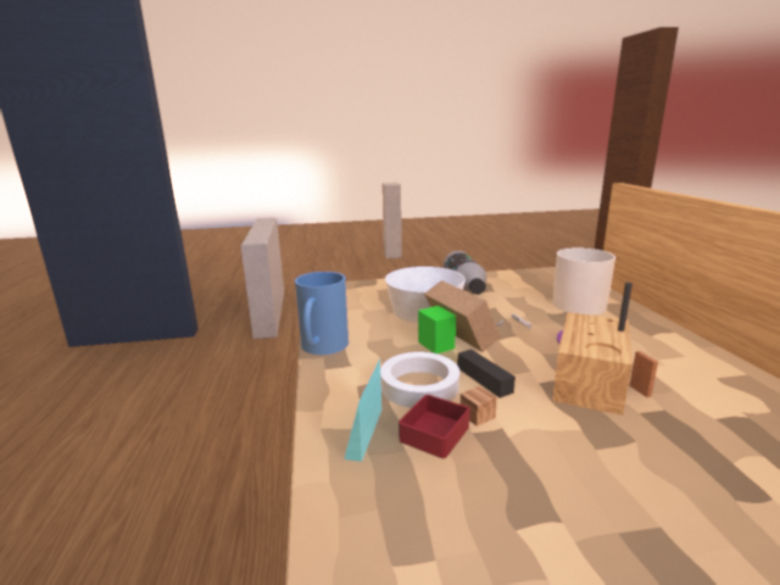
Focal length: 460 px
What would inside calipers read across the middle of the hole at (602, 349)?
4 cm.
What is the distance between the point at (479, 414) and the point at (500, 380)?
7 cm.
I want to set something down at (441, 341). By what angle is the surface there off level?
90 degrees.
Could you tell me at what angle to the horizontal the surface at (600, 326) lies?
0 degrees.
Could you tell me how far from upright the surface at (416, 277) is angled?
12 degrees.
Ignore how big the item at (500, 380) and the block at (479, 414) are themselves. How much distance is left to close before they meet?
3 cm.
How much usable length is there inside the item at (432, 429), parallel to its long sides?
6 cm.
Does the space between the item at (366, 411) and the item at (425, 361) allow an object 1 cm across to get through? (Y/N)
Y.
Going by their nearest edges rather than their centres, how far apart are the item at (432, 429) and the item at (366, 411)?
3 cm.
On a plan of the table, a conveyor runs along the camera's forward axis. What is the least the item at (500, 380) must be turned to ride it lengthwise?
28 degrees.
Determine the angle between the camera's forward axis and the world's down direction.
70 degrees.
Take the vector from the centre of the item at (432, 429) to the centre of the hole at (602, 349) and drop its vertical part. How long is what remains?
22 cm.
